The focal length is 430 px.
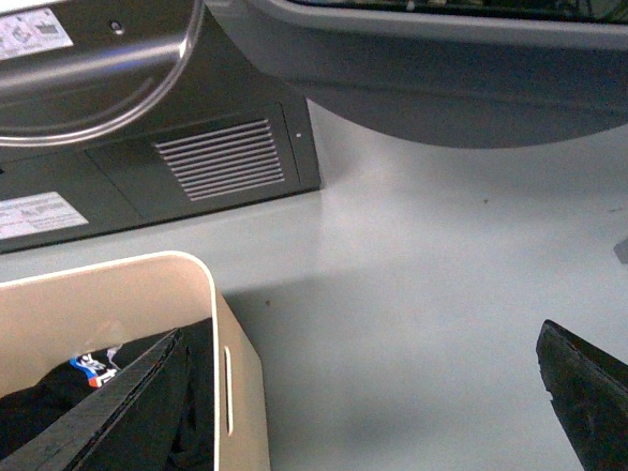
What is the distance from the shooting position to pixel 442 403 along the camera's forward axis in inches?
20.43

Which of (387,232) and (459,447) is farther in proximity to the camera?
(387,232)

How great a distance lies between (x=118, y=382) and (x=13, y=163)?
0.614m

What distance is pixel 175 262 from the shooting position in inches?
16.18

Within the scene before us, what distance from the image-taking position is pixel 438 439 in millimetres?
498

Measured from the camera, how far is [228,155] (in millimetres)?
608

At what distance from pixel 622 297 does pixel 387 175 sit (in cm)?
37.9

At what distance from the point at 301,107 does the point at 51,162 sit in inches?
13.41

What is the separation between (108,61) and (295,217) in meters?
0.339

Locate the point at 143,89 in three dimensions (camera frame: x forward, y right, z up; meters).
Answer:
(0.499, -0.199, 0.171)

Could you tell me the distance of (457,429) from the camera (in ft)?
1.645

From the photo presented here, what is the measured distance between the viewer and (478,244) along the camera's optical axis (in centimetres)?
63.0

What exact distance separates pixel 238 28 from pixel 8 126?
1.122 feet

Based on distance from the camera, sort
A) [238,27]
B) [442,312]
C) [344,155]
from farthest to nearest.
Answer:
[344,155] → [442,312] → [238,27]

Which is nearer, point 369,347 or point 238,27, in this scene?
point 238,27

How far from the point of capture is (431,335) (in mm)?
565

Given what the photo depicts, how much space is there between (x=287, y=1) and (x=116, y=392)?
0.315 m

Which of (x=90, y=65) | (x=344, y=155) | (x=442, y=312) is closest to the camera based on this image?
(x=90, y=65)

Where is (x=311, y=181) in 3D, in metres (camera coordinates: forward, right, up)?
(0.684, -0.004, 0.086)

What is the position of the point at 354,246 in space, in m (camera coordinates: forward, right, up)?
(0.651, 0.061, -0.017)

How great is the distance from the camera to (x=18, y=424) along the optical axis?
1.640 feet

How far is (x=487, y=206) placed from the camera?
663 millimetres

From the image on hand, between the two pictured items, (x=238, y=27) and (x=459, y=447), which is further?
(x=459, y=447)
